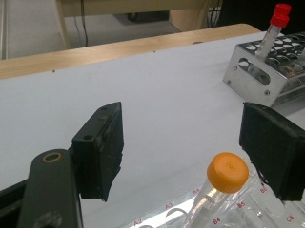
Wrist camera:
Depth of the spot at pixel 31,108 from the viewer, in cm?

About 29.8cm.

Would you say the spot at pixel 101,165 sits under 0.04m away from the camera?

No.

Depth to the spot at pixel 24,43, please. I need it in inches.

About 70.2in.

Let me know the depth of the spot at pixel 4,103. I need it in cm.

It's roughly 30.0cm from the lens.

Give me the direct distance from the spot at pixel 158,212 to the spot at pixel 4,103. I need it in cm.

That's roughly 26.1cm.

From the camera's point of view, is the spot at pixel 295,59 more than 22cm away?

Yes.

